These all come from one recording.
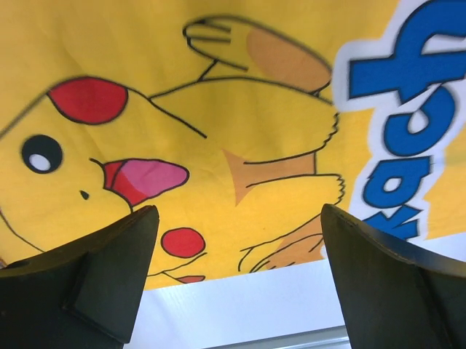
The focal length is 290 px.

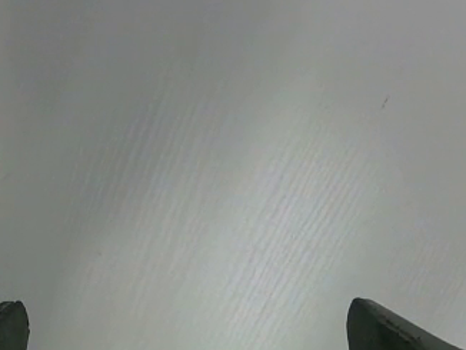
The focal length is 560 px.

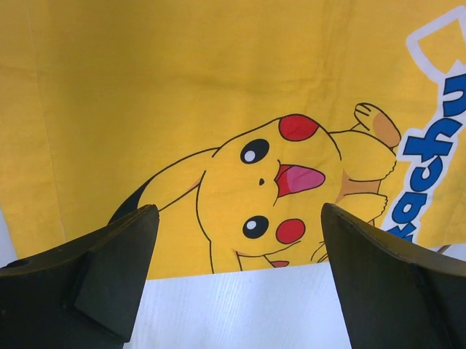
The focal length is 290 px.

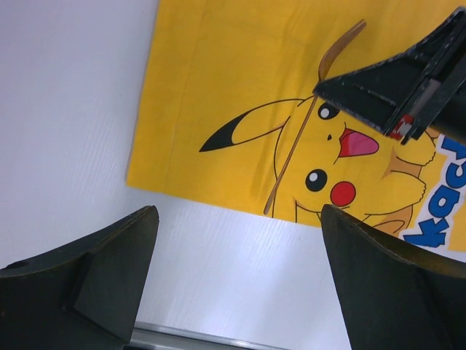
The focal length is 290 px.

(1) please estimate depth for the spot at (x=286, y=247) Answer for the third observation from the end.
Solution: 13.0 inches
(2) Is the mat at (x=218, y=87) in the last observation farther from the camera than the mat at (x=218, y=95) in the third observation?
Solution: Yes
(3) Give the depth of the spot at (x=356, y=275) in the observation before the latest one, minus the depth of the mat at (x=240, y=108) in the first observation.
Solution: -2.0 inches
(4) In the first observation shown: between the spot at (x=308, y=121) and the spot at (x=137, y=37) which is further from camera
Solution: The spot at (x=308, y=121)
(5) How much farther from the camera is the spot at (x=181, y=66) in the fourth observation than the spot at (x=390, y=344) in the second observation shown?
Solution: 7.3 inches
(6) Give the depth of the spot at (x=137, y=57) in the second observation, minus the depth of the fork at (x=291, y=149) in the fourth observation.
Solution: -2.3 inches
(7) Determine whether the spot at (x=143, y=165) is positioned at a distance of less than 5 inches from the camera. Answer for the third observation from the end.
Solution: No
